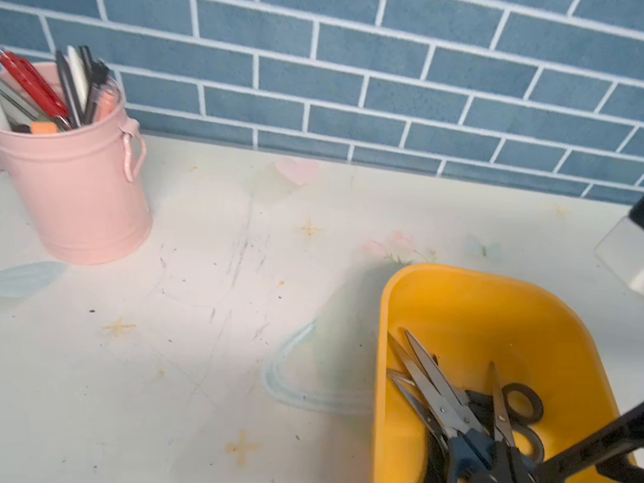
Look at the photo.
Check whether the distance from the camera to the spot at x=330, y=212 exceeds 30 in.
No.

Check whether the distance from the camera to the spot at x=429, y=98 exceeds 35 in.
No.

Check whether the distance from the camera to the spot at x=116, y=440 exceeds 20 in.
No.

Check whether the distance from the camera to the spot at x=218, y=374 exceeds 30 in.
No.

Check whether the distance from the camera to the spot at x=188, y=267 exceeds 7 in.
Yes.

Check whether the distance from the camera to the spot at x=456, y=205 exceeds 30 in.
No.

